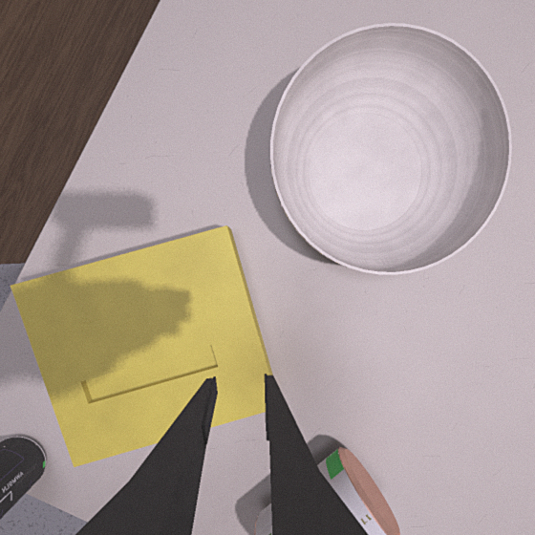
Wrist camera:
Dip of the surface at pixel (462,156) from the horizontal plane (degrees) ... 47 degrees
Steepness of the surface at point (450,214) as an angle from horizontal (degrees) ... 50 degrees
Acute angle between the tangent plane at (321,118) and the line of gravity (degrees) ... 57 degrees
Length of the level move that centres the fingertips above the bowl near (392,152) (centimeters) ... 16.6 cm
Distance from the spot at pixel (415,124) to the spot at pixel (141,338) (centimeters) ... 31.8 cm
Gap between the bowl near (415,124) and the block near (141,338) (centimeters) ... 4.8 cm
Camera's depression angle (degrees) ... 86 degrees
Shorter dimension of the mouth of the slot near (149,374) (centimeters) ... 2.1 cm
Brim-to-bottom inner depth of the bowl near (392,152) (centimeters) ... 5.1 cm
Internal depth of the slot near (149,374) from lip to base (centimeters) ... 0.6 cm
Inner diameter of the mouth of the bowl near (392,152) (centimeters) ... 18.6 cm
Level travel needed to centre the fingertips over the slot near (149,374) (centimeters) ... 10.6 cm
